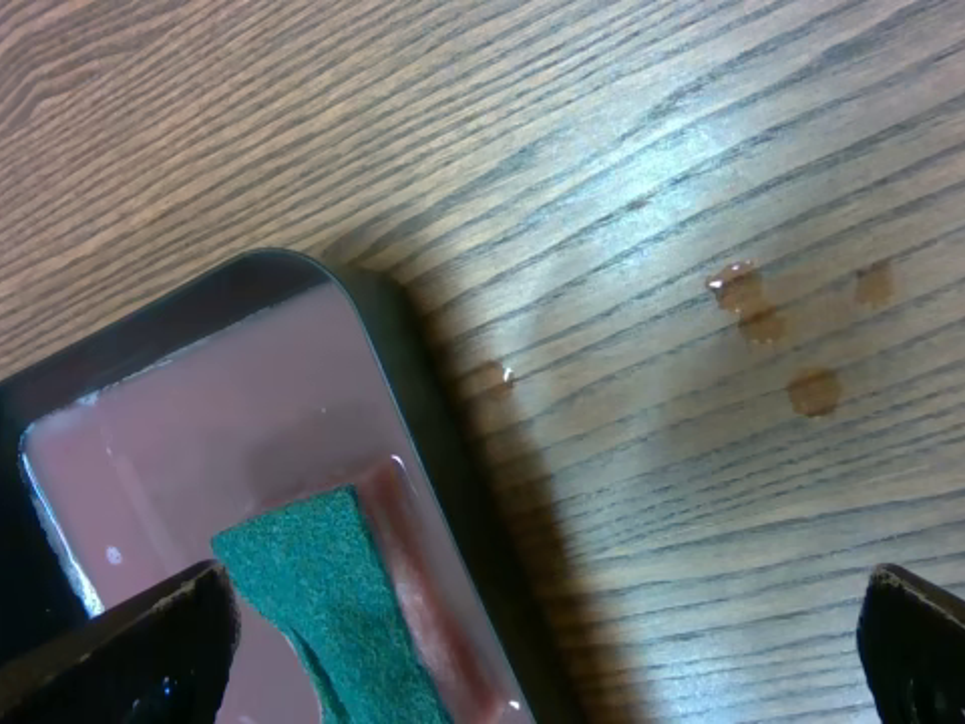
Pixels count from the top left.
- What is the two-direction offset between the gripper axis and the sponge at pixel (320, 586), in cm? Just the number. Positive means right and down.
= -6.6, 6.9
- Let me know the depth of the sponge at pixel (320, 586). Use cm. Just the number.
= 19.1
